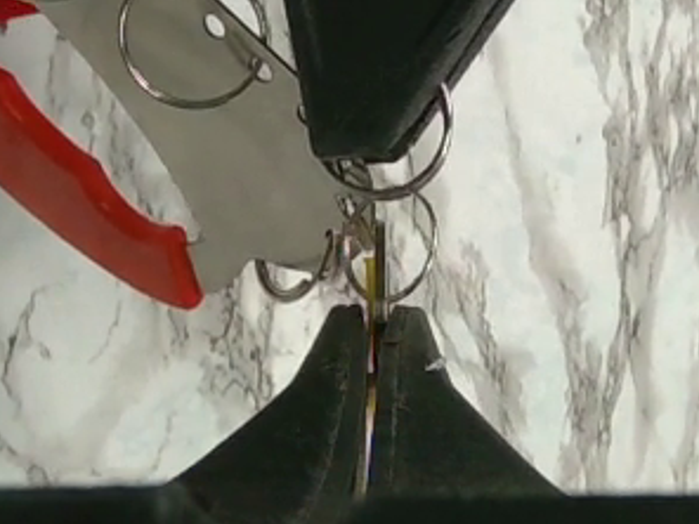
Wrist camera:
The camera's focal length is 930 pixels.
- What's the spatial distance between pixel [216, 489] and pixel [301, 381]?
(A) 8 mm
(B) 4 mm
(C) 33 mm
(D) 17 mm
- (C) 33 mm
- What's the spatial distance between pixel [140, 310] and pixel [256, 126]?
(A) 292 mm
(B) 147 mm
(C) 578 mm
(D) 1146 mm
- (B) 147 mm
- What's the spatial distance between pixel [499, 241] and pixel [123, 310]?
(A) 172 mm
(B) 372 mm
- (A) 172 mm
